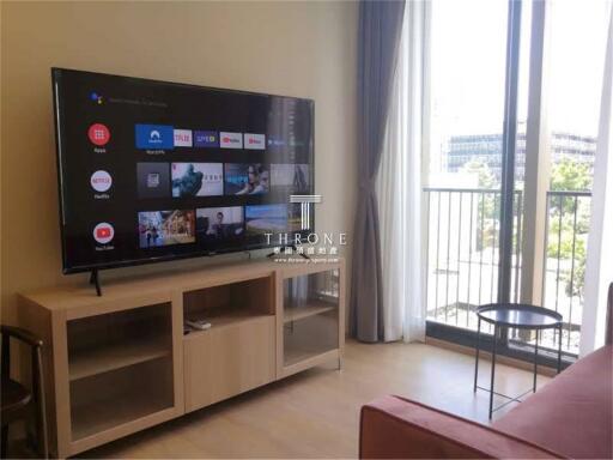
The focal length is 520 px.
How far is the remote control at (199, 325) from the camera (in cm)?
250.2
